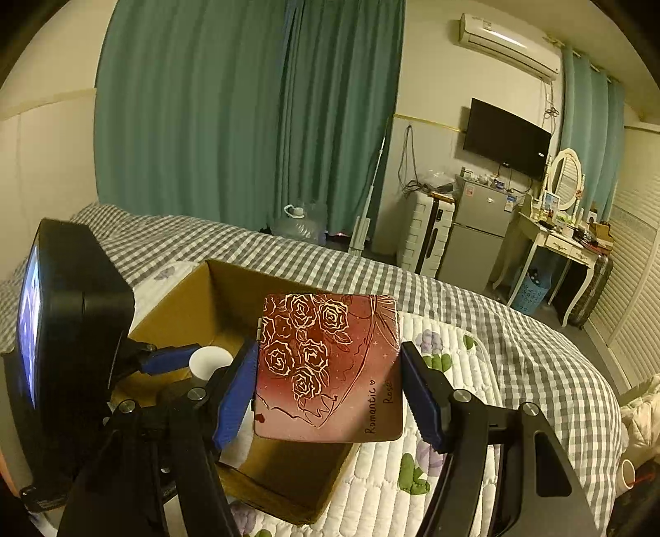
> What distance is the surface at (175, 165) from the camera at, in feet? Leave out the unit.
3.3
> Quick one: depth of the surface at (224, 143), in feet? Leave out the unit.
4.2
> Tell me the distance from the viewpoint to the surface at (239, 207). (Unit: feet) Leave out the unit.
5.4
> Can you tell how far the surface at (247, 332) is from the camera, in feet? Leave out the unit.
1.1
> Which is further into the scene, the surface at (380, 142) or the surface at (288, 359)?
surface at (380, 142)
